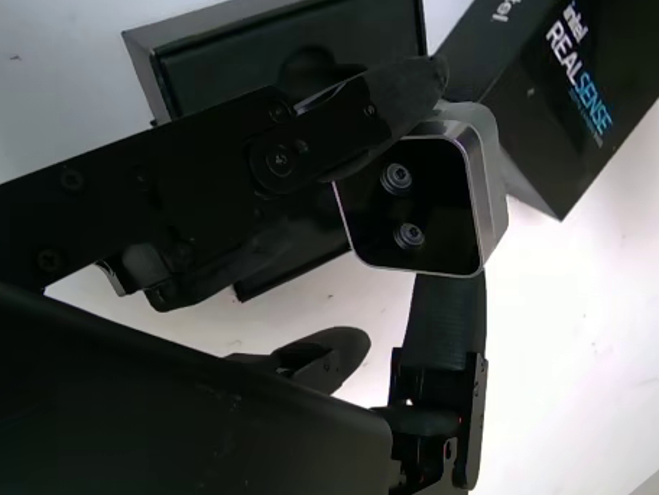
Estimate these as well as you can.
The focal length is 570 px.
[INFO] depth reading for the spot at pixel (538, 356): 368 millimeters.
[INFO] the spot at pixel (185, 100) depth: 163 millimeters.
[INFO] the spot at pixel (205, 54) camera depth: 162 millimeters.
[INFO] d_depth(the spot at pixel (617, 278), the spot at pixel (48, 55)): 197 millimeters.
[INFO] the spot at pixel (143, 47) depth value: 162 millimeters.
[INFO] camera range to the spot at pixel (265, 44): 170 millimeters.
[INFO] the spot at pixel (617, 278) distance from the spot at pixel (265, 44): 307 millimeters.
